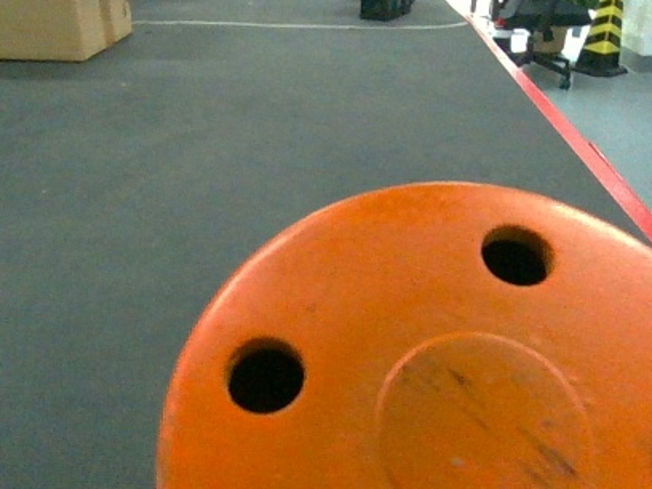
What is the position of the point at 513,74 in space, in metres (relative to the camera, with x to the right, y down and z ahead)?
(0.331, -0.300, 1.149)

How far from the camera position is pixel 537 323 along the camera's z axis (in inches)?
3.23

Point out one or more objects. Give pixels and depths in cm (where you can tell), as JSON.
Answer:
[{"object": "round orange cap", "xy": [481, 427], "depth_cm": 7.5}, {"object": "yellow-black cone", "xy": [608, 19]}]

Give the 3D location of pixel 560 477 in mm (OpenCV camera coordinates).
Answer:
(27, 27, 72)

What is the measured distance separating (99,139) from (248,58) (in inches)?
17.88

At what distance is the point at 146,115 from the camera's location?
91.8 cm

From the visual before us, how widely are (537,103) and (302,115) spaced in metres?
0.367

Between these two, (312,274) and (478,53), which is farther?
(478,53)

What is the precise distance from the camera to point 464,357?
8.0 centimetres

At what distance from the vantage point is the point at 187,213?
2.153 ft

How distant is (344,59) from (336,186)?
554 mm

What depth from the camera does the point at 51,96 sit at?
3.250 feet

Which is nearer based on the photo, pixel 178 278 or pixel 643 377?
pixel 643 377

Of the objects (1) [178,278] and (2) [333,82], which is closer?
(1) [178,278]

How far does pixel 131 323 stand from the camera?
1.604 ft

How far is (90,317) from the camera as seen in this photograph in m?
0.494

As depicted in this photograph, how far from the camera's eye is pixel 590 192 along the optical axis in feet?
2.414

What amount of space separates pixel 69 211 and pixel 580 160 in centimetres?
60.8
